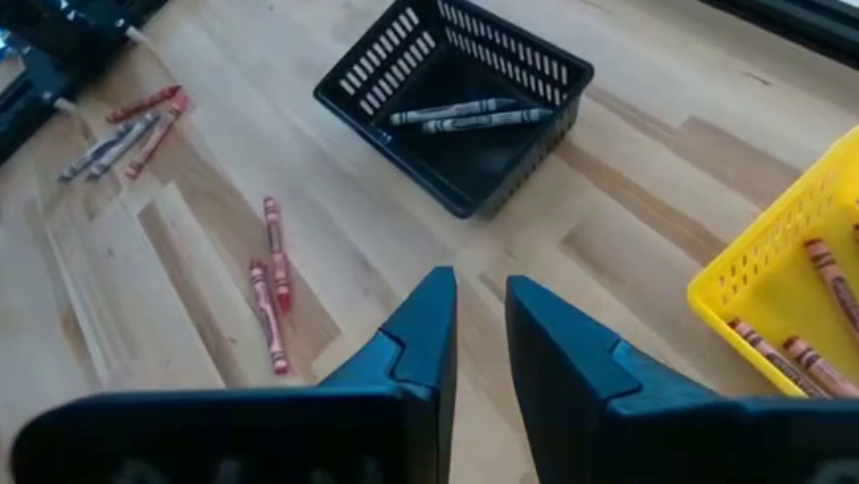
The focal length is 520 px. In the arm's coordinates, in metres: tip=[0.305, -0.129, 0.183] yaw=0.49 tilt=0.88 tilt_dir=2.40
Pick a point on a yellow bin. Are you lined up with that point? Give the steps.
Yellow bin: at (837, 292)
Where the gripper would land if it went straight down: (601, 390)
Offset right in the image ≈ 0.114 m
Offset up in the image ≈ 0.038 m
Image right, in the arm's axes = (cos(yaw), sin(yaw)) = (cos(0.49), sin(0.49)) = (0.882, 0.471)
Image up, in the arm's axes = (-sin(yaw), cos(yaw)) = (-0.471, 0.882)
Move = offset right × image right + offset up × image up = 0.114 × (0.882, 0.471) + 0.038 × (-0.471, 0.882) = (0.083, 0.087) m
Goal = tip + move = (0.305, -0.129) + (0.083, 0.087) = (0.388, -0.042) m
Distance to move = √(0.083² + 0.087²) = 0.120 m
Lined up (within 0.02 m)? 0.120 ≥ 0.02, so no
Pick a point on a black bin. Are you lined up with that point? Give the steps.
Black bin: at (458, 94)
Where the gripper would land if it went straight down: (601, 390)
Offset right in the image ≈ -0.074 m
Offset up in the image ≈ 0.204 m
Image right, in the arm's axes = (cos(yaw), sin(yaw)) = (cos(0.49), sin(0.49)) = (0.882, 0.471)
Image up, in the arm's axes = (-sin(yaw), cos(yaw)) = (-0.471, 0.882)
Move = offset right × image right + offset up × image up = -0.074 × (0.882, 0.471) + 0.204 × (-0.471, 0.882) = (-0.161, 0.145) m
Goal = tip + move = (0.305, -0.129) + (-0.161, 0.145) = (0.144, 0.016) m
Distance to move = √((-0.161)² + 0.145²) = 0.217 m
Lined up (within 0.02 m)? 0.217 ≥ 0.02, so no
